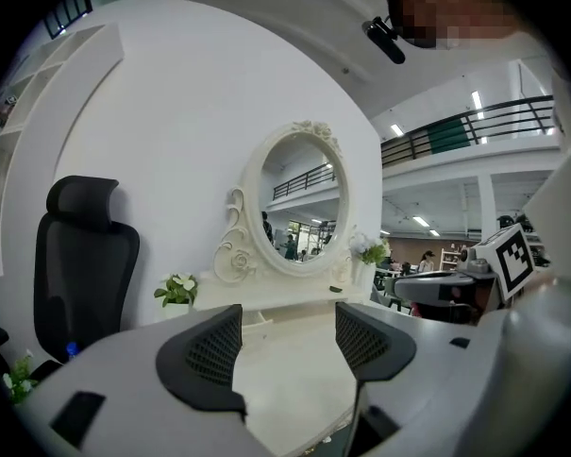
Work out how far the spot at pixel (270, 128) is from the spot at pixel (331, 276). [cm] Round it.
74
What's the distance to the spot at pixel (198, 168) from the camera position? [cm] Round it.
47
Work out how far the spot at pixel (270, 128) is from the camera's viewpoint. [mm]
553
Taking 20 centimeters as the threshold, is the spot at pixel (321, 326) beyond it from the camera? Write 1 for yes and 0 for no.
1
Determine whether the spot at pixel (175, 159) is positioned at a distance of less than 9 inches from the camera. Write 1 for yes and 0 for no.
0
